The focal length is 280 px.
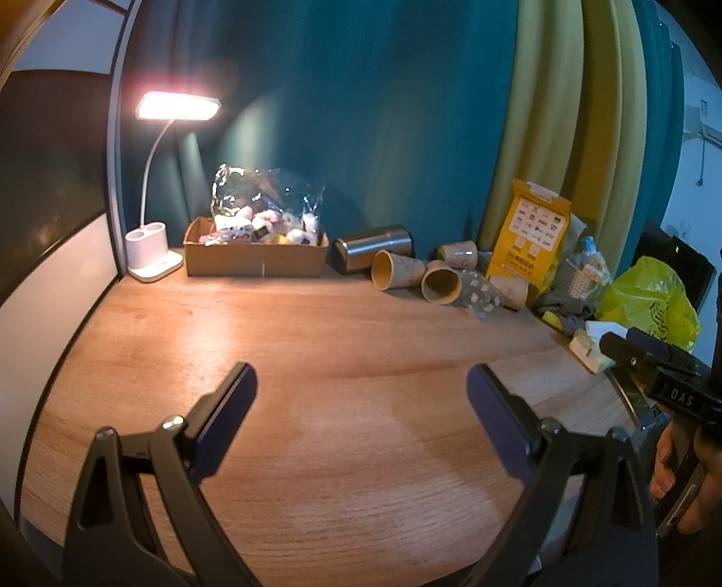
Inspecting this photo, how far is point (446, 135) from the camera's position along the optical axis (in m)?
0.521

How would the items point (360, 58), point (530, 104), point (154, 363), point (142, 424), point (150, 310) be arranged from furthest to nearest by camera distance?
point (530, 104) → point (360, 58) → point (150, 310) → point (154, 363) → point (142, 424)

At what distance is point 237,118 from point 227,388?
0.492 meters

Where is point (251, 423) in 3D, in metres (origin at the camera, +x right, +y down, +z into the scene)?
(-0.109, 0.131, 0.241)

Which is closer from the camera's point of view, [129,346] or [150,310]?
[129,346]

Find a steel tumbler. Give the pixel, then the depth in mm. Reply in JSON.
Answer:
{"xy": [373, 248], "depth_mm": 530}

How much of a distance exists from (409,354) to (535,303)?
0.366 m

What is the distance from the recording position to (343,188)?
55.8 cm

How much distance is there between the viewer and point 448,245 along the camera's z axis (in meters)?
0.645

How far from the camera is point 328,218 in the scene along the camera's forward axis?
1.917ft

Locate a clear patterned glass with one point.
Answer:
[480, 293]

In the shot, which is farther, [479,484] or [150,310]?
[150,310]

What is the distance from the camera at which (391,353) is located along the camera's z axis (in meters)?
0.374

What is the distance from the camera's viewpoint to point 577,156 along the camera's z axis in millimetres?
566

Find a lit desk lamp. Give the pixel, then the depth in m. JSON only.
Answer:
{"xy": [154, 257], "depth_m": 0.411}

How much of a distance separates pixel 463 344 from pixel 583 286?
377 millimetres

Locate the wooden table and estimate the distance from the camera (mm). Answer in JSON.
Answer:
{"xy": [316, 361], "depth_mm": 335}

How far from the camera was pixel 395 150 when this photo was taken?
52.2 cm

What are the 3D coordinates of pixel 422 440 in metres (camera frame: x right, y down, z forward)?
(0.067, 0.157, 0.261)

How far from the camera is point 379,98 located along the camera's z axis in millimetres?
445

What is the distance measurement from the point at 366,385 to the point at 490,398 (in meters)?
0.241
